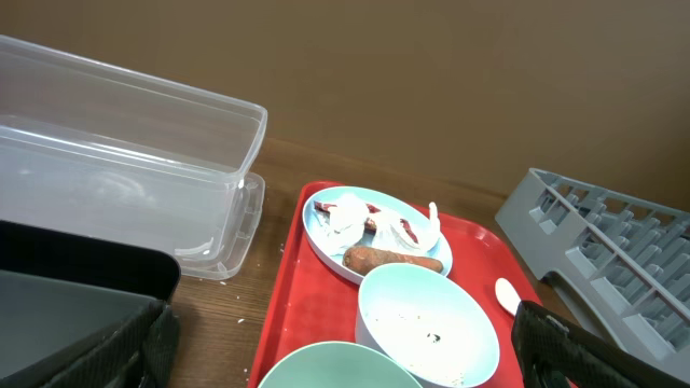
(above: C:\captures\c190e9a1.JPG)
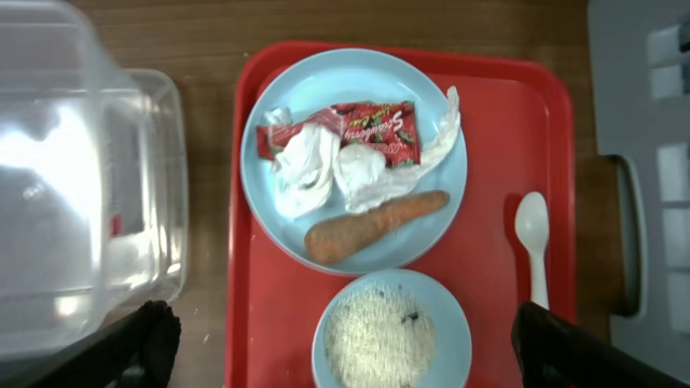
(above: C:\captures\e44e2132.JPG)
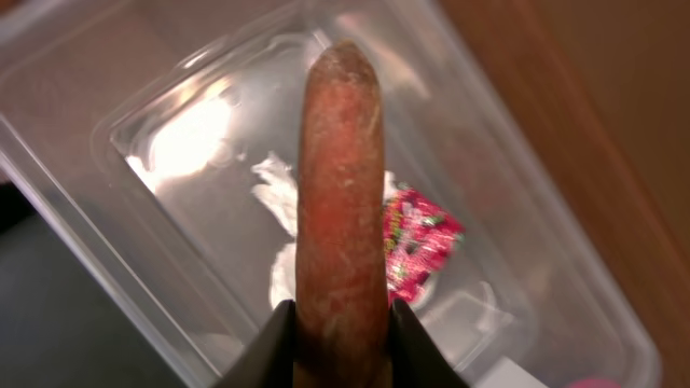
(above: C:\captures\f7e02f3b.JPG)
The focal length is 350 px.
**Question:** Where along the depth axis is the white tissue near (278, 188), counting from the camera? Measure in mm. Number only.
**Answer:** 259

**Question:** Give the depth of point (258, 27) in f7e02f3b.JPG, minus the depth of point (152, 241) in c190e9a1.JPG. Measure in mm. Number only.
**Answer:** -66

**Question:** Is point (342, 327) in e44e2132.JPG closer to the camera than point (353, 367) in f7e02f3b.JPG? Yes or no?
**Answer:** No.

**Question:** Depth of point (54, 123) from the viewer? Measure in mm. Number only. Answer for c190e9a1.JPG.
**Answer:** 421

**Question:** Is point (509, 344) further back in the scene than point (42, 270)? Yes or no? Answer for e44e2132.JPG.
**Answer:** Yes.

